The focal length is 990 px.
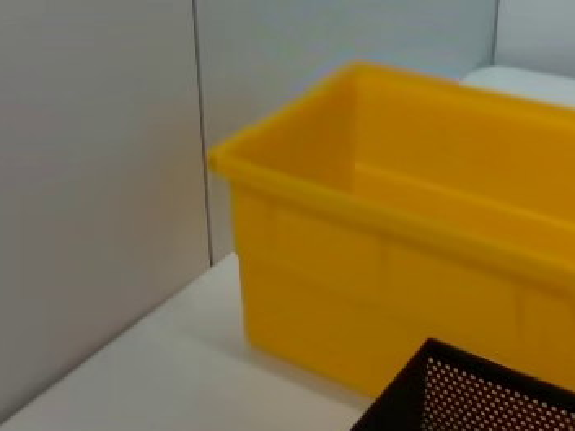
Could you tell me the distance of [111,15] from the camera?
1.559 feet

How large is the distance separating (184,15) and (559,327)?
0.250m

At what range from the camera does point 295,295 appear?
489 millimetres

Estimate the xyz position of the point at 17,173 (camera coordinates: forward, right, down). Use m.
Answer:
(0.452, -0.125, -0.019)

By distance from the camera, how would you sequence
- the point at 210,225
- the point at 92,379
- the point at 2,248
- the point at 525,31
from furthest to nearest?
the point at 525,31, the point at 210,225, the point at 92,379, the point at 2,248

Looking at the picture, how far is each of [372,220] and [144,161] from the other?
15.1cm

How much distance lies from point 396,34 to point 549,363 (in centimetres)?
36.6

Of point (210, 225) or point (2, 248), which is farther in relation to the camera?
point (210, 225)

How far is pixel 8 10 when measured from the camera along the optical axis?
1.386ft

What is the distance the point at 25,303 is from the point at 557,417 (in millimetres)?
257

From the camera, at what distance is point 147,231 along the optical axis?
1.785 ft

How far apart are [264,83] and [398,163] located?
97 mm

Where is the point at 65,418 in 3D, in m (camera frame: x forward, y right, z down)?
(0.488, -0.109, 0.100)

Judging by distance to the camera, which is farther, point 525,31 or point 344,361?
point 525,31

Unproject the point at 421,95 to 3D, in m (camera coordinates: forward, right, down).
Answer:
(0.545, 0.073, -0.066)

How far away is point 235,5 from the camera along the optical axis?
55.5 centimetres

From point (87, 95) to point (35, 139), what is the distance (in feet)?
0.121

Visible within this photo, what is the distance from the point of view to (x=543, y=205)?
0.530 meters

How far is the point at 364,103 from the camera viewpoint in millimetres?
566

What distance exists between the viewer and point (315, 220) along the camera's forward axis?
17.85 inches

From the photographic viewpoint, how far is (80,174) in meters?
0.488

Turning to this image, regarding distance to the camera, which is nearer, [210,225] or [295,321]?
[295,321]

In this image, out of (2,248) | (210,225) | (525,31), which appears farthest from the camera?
(525,31)
